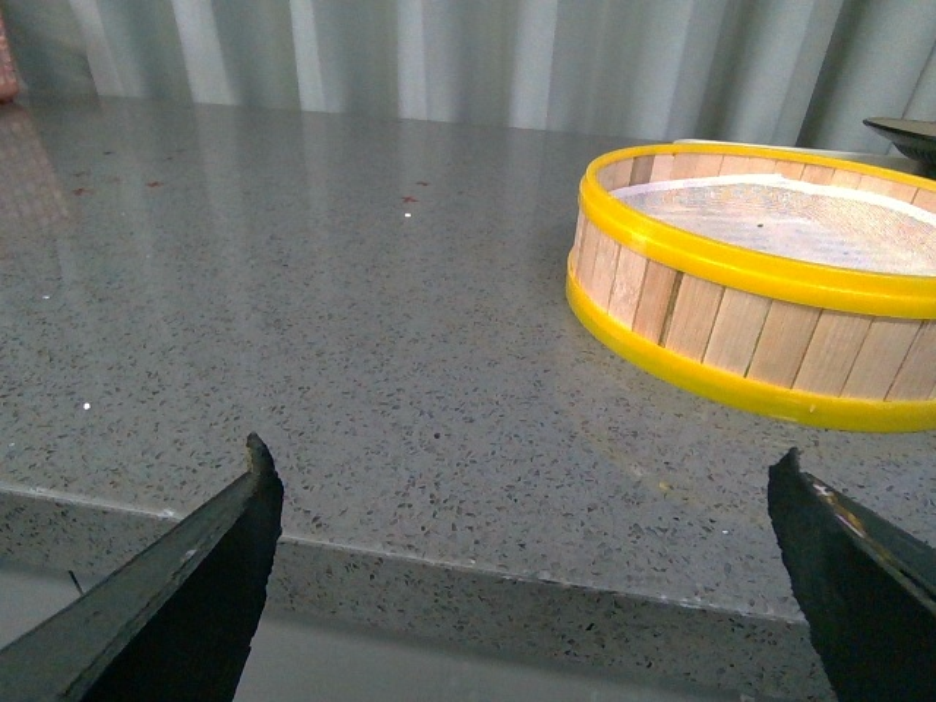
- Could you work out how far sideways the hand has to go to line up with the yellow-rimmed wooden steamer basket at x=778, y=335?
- 0.113 m right
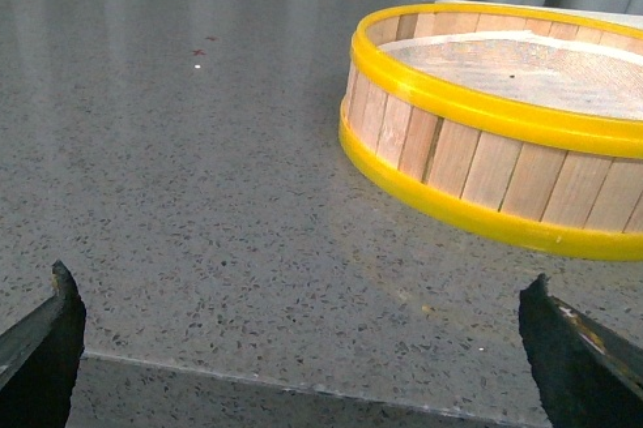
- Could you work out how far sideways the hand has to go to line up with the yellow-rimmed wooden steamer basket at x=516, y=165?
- 0.108 m right
